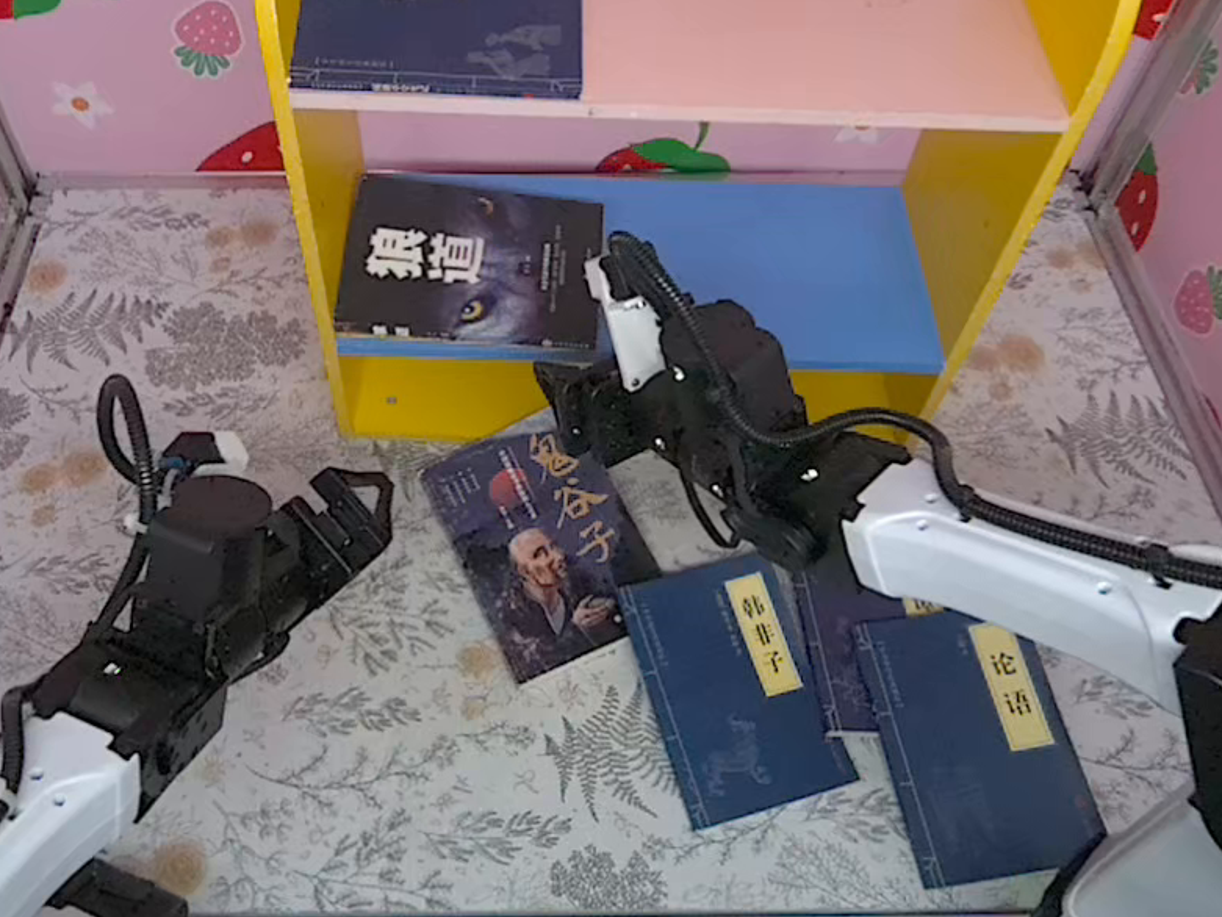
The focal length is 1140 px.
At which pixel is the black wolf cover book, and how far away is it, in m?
(421, 262), 0.941 m
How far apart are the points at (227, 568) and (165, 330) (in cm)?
52.2
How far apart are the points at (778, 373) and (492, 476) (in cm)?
39.4
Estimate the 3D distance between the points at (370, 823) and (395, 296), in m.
0.39
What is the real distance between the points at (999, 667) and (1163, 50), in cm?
65.6
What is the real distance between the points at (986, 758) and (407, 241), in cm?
59.2
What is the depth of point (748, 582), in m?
0.92
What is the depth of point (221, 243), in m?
1.20
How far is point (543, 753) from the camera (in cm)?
86.1
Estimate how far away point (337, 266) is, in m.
0.94
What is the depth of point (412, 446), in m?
1.03
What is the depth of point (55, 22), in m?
1.12
